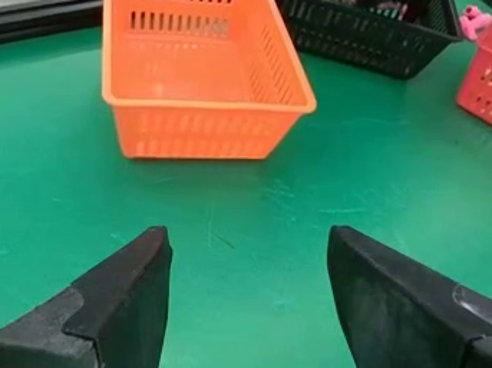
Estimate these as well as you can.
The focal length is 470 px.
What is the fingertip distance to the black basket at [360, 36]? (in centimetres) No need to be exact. Around 30 centimetres
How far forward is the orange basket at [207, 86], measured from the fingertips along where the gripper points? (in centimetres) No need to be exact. Around 24 centimetres
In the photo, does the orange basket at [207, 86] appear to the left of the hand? Yes
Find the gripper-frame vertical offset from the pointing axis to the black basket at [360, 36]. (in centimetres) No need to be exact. Up 3 centimetres
